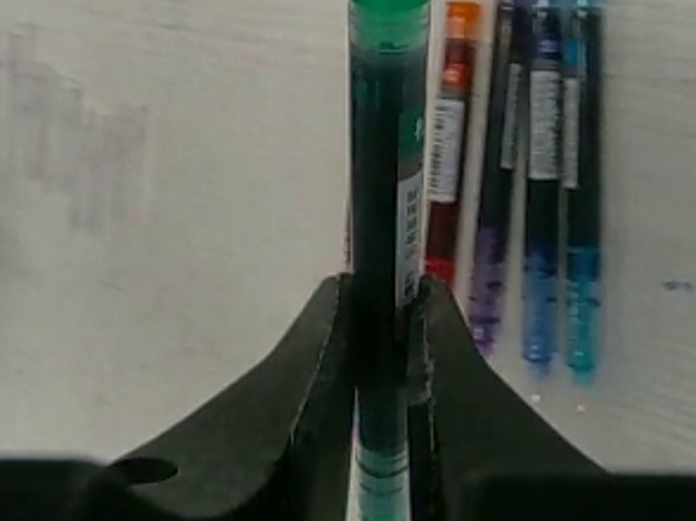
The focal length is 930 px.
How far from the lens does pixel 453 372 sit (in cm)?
10.5

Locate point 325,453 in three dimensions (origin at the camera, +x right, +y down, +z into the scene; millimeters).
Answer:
(-2, 22, 109)

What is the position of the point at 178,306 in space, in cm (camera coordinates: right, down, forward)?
(-6.0, 1.6, 34.2)

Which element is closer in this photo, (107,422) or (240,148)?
(240,148)

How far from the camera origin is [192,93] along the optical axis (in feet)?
1.064

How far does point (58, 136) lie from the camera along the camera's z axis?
1.187 feet

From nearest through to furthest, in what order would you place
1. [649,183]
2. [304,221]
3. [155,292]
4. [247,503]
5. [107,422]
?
[247,503] → [649,183] → [304,221] → [155,292] → [107,422]

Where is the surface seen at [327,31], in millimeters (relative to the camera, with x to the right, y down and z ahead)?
(-6, -73, 292)

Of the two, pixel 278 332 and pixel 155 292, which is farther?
pixel 155 292

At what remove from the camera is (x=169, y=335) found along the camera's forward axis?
0.347 metres

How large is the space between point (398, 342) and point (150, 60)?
0.225m

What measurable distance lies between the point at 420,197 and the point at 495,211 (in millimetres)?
142

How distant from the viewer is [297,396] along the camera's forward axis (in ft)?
0.325

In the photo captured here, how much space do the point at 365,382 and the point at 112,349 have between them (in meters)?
0.239

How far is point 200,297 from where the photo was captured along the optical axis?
336 millimetres

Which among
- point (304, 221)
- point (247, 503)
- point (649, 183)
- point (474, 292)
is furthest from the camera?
point (304, 221)

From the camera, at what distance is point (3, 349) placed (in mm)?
396

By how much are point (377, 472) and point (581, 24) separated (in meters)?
0.141

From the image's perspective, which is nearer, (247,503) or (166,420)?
(247,503)

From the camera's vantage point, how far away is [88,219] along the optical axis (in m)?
0.359

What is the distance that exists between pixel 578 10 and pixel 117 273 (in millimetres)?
200

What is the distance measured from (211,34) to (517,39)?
0.375 ft

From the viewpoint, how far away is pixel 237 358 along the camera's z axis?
33.1 centimetres
